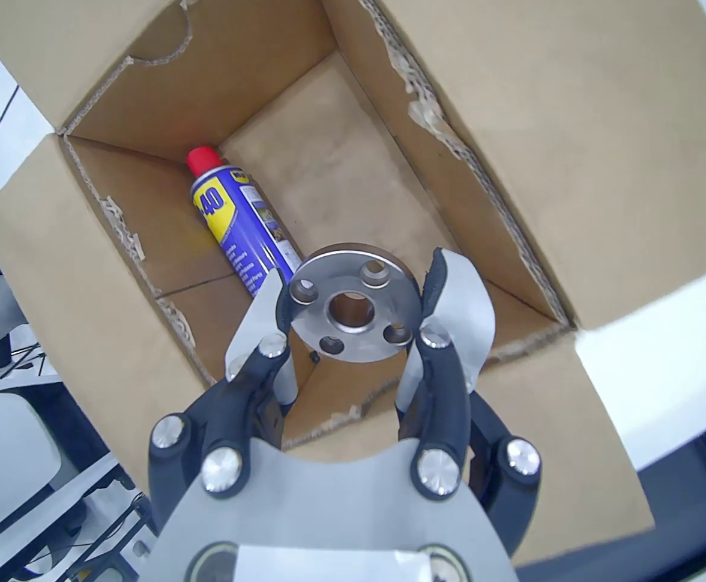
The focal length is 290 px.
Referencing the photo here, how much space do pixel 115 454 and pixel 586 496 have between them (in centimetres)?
35.1

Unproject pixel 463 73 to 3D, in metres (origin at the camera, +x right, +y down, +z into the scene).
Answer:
(0.057, -0.113, 0.138)

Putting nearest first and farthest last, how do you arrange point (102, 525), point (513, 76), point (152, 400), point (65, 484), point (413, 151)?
point (513, 76)
point (152, 400)
point (413, 151)
point (65, 484)
point (102, 525)

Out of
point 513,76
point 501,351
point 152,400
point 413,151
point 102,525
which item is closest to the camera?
point 513,76

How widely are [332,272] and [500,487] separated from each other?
0.260 feet

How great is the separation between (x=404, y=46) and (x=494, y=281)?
188 mm

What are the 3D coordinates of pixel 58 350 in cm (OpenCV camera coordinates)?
(-24.4, 5.1, 21.6)

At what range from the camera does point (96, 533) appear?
4.434 ft

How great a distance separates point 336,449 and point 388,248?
0.20 meters

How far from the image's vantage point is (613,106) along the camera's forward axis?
0.418 ft

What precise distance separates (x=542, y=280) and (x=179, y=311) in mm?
244

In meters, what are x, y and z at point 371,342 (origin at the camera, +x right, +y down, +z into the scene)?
(0.007, 0.021, 0.117)

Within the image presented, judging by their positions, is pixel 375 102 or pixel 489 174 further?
pixel 375 102

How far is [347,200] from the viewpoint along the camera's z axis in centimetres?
31.4

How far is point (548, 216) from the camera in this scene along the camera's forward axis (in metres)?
0.15

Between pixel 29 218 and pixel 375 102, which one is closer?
pixel 29 218

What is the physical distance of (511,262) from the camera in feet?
0.61

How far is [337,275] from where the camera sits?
0.350 ft

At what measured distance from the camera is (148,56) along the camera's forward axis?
0.578 ft

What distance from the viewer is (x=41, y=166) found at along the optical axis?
0.18m

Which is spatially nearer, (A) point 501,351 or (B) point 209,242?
(A) point 501,351

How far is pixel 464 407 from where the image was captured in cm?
7.1

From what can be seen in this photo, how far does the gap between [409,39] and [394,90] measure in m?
0.05
